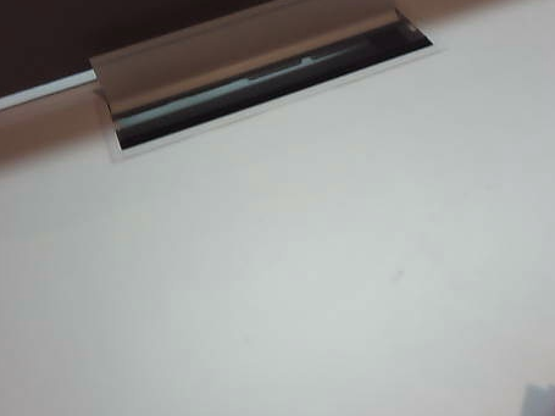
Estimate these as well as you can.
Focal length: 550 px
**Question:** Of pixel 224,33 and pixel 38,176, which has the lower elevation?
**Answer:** Pixel 38,176

